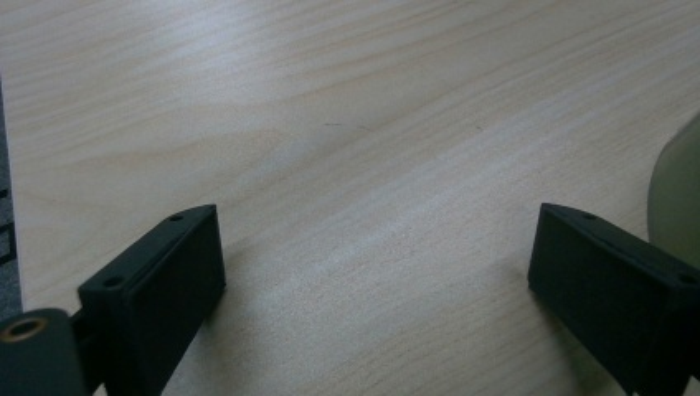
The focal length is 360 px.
**Question:** depth from camera for pixel (397, 236)
**Answer:** 10.9 cm.

**Question:** Quick sanity check: pixel (393, 312) more than 20 cm out from the camera? (Y/N)
**Answer:** N.

**Question:** camera to pixel (406, 117) distance pls
**Answer:** 12.8 cm.

**Question:** What's the distance to pixel (154, 75) from the camera position?
**Answer:** 13.6 cm.

**Question:** What's the spatial distance between pixel (326, 240) and pixel (406, 117)?
**Answer:** 5.3 cm.

**Question:** How far from the camera would you say pixel (388, 299) is?
**Answer:** 10.2 cm.

**Question:** Tell me if pixel (326, 240) is farther away than pixel (200, 68). (Y/N)
**Answer:** N.

